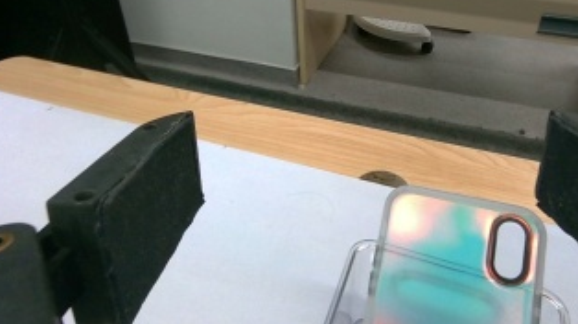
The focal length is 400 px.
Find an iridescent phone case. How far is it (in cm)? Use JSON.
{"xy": [455, 271], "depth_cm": 18.9}
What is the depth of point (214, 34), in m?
1.626
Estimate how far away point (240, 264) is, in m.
0.274
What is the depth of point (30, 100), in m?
0.434
